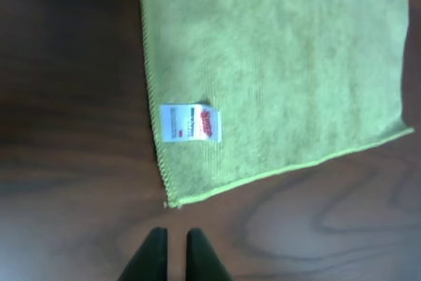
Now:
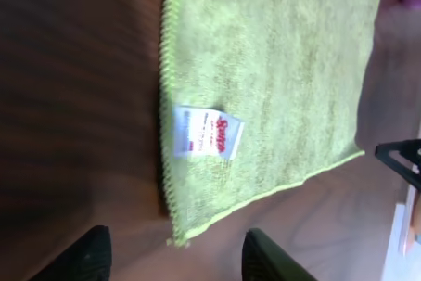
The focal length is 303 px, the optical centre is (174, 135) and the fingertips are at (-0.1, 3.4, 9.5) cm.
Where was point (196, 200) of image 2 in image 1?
[193, 175]
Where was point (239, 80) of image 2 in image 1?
[222, 78]
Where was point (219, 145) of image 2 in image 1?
[207, 131]
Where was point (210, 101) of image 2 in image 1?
[196, 98]
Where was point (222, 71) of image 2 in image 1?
[203, 74]
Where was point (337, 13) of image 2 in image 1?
out of view
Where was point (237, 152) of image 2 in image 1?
[227, 136]
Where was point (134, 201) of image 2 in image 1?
[137, 175]
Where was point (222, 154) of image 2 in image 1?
[211, 138]
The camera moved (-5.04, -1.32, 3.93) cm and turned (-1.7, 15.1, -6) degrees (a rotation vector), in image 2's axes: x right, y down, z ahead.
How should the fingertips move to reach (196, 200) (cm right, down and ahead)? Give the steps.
In image 1: (193, 175)
Lens distortion: small
With the camera's turn undone = (193, 175) rotated by (1.7, -15.1, 6) degrees = (109, 164)
Disparity in x = 109 - 196 = -87 px
Pixels from centre = 109 - 174 = -65 px
Depth = (focal length * move right - pixels from centre * move ahead) / disparity = (303 * (-5.04) - (-65) * 3.93) / (-87) = (-1527.12 - (-255.45)) / (-87) = -1271.67 / (-87) = 14.6 cm
Right of the camera = (x - centre x) * depth / focal length = (196 - 174) * 14.6 / 303 = 1.1 cm
Down from the camera = (y - centre y) * depth / focal length = (200 - 135) * 14.6 / 303 = 3.1 cm
Offset = (right, down, depth) - fingertips = (1.1, 3.1, 14.6) - (-0.1, 3.4, 9.5) = (1.2, -0.3, 5.1) cm
Would closing now pinch that exact spot? no
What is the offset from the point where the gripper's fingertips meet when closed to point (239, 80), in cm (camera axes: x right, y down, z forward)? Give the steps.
In image 1: (222, 78)
Lens distortion: small
With the camera's turn undone = (222, 78) rotated by (1.7, -15.1, 6) degrees = (148, 70)
Disparity in x = 148 - 239 = -91 px
Pixels from centre = 148 - 174 = -26 px
Depth = (focal length * move right - pixels from centre * move ahead) / disparity = (303 * (-5.04) - (-26) * 3.93) / (-91) = (-1527.12 - (-102.18)) / (-91) = -1424.94 / (-91) = 15.7 cm
Right of the camera = (x - centre x) * depth / focal length = (239 - 174) * 15.7 / 303 = 3.4 cm
Down from the camera = (y - centre y) * depth / focal length = (80 - 135) * 15.7 / 303 = -2.8 cm
Offset = (right, down, depth) - fingertips = (3.4, -2.8, 15.7) - (-0.1, 3.4, 9.5) = (3.5, -6.2, 6.2) cm
Would closing now pinch that exact spot? no
